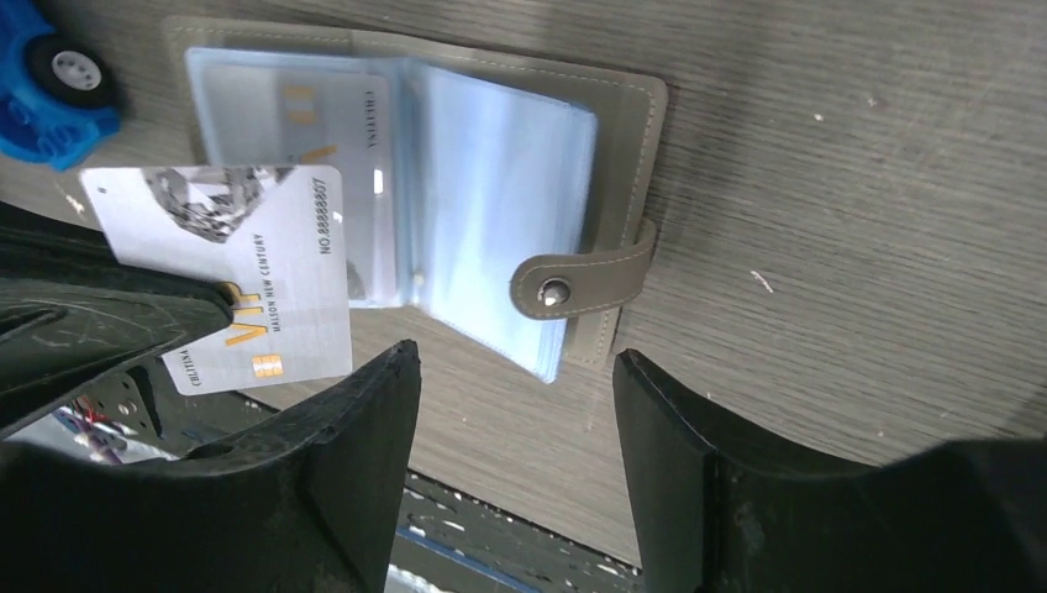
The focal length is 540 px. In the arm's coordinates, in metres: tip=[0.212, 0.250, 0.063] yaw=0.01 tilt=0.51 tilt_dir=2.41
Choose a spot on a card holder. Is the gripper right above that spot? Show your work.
Card holder: at (598, 277)
Going straight down, the gripper lands at: (575, 274)
Gap right in the image ≈ 0.016 m
Gap up in the image ≈ 0.017 m
Image right, in the arm's axes = (cos(yaw), sin(yaw)) = (cos(0.01), sin(0.01)) = (1.000, 0.010)
Image up, in the arm's axes = (-sin(yaw), cos(yaw)) = (-0.010, 1.000)
Move = gap right * image right + gap up * image up = 0.016 * (1.000, 0.010) + 0.017 * (-0.010, 1.000) = (0.016, 0.017) m
Goal = tip + move = (0.212, 0.250) + (0.016, 0.017) = (0.228, 0.267) m
Length of the move = sqrt(0.016^2 + 0.017^2) = 0.023 m
Lined up (within 0.02 m)? 0.023 >= 0.02, so no
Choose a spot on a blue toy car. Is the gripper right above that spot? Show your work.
Blue toy car: at (59, 117)
Going straight down, the gripper lands at: (575, 274)
Gap right in the image ≈ -0.205 m
Gap up in the image ≈ 0.044 m
Image right, in the arm's axes = (cos(yaw), sin(yaw)) = (cos(0.01), sin(0.01)) = (1.000, 0.010)
Image up, in the arm's axes = (-sin(yaw), cos(yaw)) = (-0.010, 1.000)
Move = gap right * image right + gap up * image up = -0.205 * (1.000, 0.010) + 0.044 * (-0.010, 1.000) = (-0.205, 0.042) m
Goal = tip + move = (0.212, 0.250) + (-0.205, 0.042) = (0.007, 0.292) m
Length of the move = sqrt((-0.205)^2 + 0.042^2) = 0.209 m
Lined up (within 0.02 m)? 0.209 >= 0.02, so no
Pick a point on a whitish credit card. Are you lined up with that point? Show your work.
Whitish credit card: at (230, 225)
Going straight down, the gripper lands at: (575, 274)
Gap right in the image ≈ -0.068 m
Gap up in the image ≈ 0.038 m
Image right, in the arm's axes = (cos(yaw), sin(yaw)) = (cos(0.01), sin(0.01)) = (1.000, 0.010)
Image up, in the arm's axes = (-sin(yaw), cos(yaw)) = (-0.010, 1.000)
Move = gap right * image right + gap up * image up = -0.068 * (1.000, 0.010) + 0.038 * (-0.010, 1.000) = (-0.068, 0.037) m
Goal = tip + move = (0.212, 0.250) + (-0.068, 0.037) = (0.144, 0.287) m
Length of the move = sqrt((-0.068)^2 + 0.037^2) = 0.077 m
Lined up (within 0.02 m)? 0.077 >= 0.02, so no
